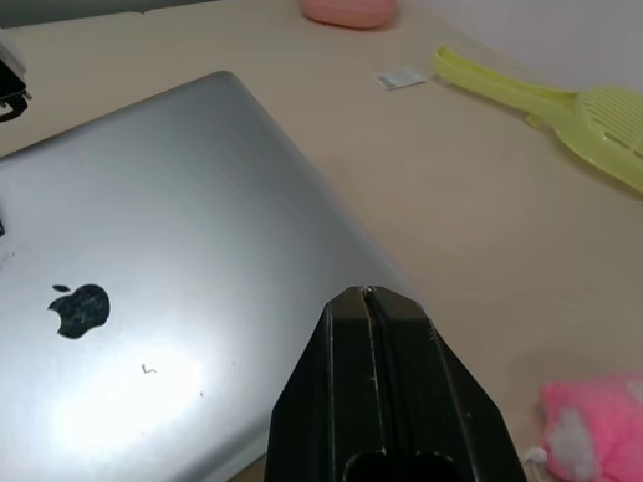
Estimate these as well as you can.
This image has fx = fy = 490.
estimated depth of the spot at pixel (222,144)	29.0 cm
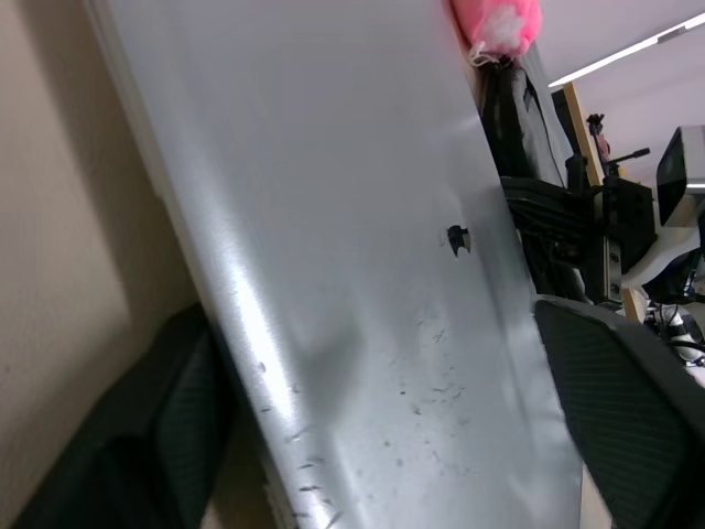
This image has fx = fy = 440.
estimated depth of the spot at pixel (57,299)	7.2 cm
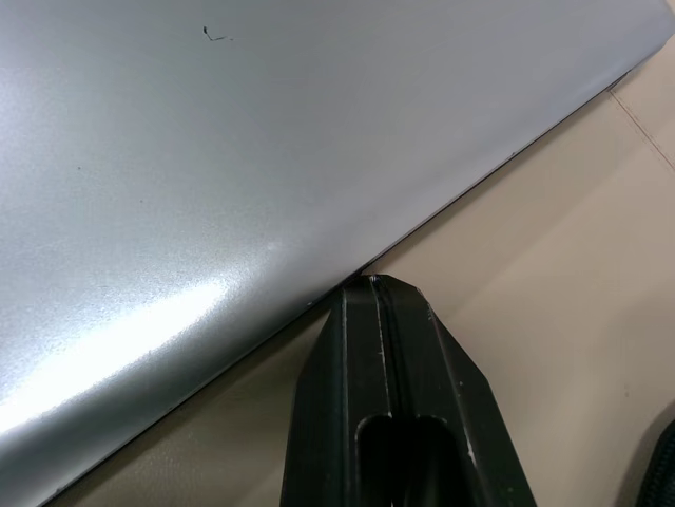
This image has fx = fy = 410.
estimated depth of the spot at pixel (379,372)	6.4 cm
